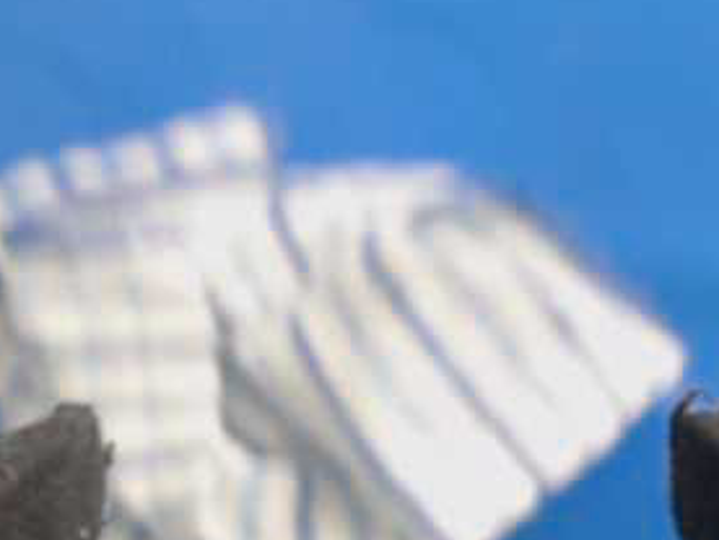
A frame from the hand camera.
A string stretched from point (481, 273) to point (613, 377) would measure 0.043m.
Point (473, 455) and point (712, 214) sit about 0.100m from each other.
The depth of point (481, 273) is 0.422m.
